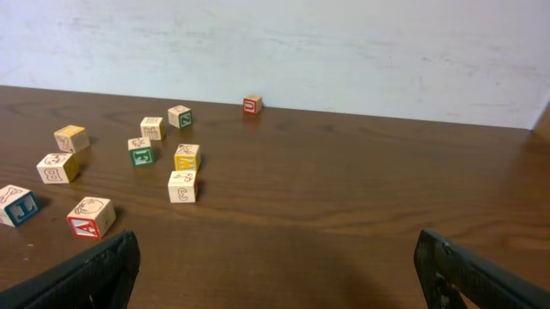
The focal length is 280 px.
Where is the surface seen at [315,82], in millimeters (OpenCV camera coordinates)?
(90, -147, 580)

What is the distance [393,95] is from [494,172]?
231 mm

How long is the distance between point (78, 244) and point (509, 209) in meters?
0.53

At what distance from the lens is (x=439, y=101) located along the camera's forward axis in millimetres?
588

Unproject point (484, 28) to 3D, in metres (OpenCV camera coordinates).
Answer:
(0.393, -0.231, 0.511)

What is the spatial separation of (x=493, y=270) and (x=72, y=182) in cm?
43.2

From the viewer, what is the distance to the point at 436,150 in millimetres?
501

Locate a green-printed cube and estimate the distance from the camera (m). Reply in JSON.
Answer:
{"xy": [141, 150], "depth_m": 0.392}

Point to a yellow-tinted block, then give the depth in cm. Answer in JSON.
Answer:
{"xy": [186, 158], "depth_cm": 38.1}

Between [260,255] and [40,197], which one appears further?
[40,197]

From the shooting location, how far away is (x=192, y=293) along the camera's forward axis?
0.815 feet

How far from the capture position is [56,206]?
0.33 m

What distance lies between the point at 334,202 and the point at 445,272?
11.40 inches

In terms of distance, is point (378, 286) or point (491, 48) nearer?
point (378, 286)

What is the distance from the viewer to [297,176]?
16.02 inches

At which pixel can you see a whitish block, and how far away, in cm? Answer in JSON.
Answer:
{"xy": [183, 185], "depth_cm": 33.0}

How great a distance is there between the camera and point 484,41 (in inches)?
20.58

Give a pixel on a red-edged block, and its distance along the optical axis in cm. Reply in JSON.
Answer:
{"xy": [90, 217], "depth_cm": 27.5}

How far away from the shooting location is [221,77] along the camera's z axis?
584mm

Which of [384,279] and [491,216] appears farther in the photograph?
[491,216]

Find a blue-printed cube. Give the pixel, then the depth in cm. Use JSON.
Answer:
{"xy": [17, 204], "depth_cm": 29.3}

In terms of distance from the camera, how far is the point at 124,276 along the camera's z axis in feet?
0.29

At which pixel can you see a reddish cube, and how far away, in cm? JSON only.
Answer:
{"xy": [250, 104], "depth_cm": 56.4}
